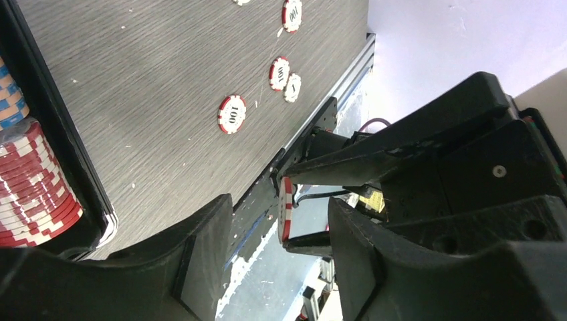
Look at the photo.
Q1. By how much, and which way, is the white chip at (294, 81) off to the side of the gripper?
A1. right 1.8 cm

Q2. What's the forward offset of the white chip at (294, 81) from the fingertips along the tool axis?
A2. about 24.2 cm

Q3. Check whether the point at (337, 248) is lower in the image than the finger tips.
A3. yes

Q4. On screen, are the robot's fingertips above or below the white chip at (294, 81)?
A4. below

